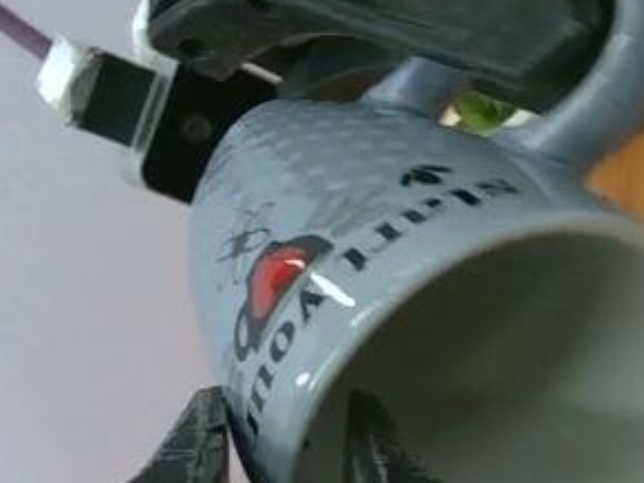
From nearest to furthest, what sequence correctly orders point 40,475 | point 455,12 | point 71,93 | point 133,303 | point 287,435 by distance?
point 287,435 → point 455,12 → point 71,93 → point 40,475 → point 133,303

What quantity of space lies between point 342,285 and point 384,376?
48 millimetres

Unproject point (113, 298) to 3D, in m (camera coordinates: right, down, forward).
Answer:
(-0.146, 0.041, 0.666)

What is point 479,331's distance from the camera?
162 mm

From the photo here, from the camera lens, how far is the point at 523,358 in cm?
16.1

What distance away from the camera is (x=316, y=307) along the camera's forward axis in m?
0.121

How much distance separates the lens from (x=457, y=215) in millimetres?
121

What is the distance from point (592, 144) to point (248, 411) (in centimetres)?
6.1

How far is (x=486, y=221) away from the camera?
0.390ft

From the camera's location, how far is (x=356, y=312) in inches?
4.57

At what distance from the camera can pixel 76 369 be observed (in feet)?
2.124

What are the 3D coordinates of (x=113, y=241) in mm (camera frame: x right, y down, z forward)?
(-147, 1, 672)

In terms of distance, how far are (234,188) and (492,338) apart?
5.0 cm

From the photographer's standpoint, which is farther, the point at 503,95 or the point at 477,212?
the point at 503,95

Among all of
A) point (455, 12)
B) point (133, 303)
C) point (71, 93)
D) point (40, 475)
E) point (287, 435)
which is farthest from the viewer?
point (133, 303)

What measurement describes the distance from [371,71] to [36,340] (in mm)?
484

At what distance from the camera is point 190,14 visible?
0.206 m

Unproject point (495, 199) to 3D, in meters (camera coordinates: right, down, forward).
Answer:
(0.022, -0.005, 0.123)

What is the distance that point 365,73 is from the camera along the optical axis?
0.216m

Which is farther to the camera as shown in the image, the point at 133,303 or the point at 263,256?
the point at 133,303

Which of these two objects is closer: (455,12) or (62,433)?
(455,12)

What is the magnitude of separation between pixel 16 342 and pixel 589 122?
561mm
